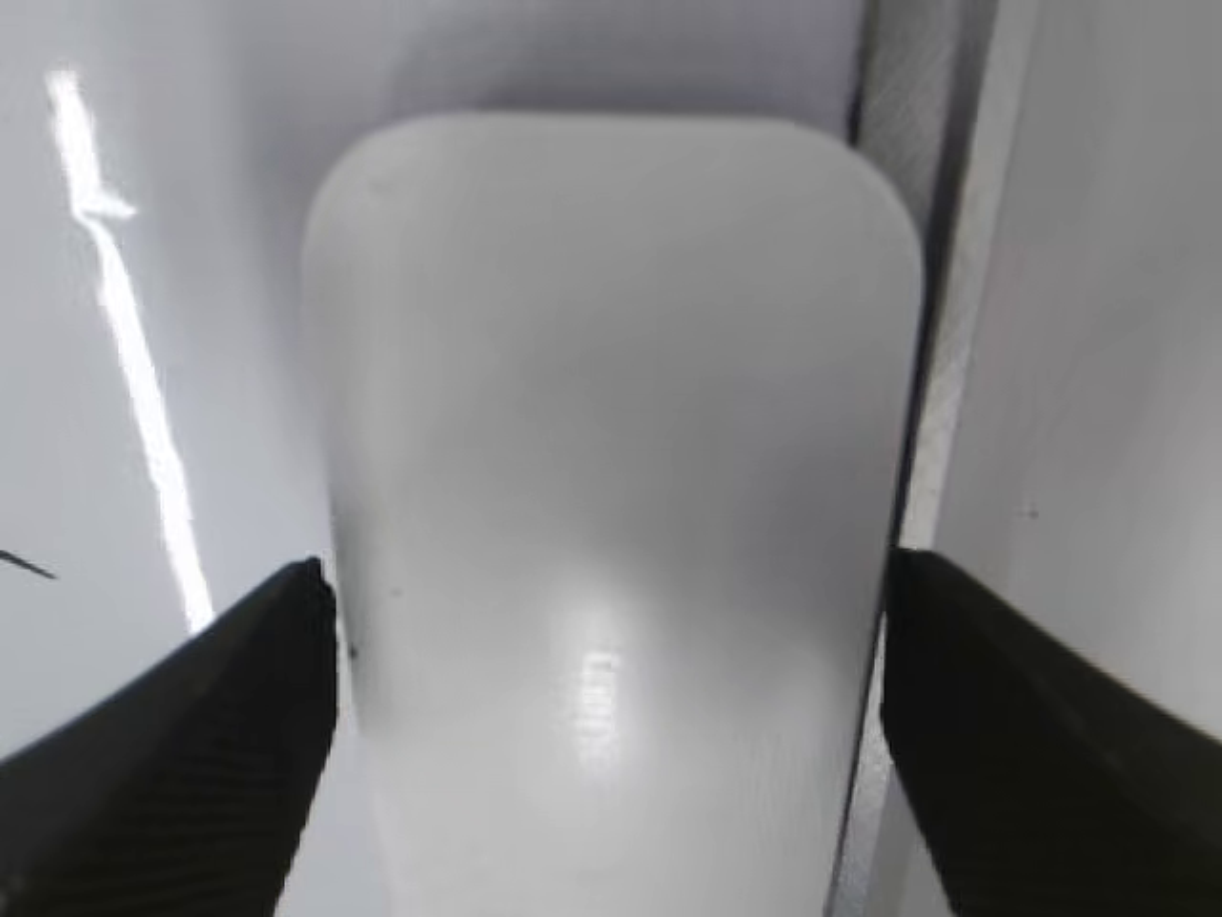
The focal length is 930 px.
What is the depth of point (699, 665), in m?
0.112
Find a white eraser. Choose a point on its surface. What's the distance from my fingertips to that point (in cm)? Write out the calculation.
Where the fingertips would meet: at (606, 620), depth ~ 12.1 cm
White eraser: at (611, 497), depth ~ 10.4 cm
Forward = object depth - fingertip depth = 10.4 - 12.1 = -1.7 cm
Right of the fingertips ~ 0.1 cm
Down from the fingertips ~ -1.7 cm
Distance = sqrt(forward**2 + right**2 + down**2) = sqrt((-1.7)**2 + 0.1**2 + (-1.7)**2) = 2.4 cm
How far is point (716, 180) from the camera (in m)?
0.094
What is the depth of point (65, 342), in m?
0.140
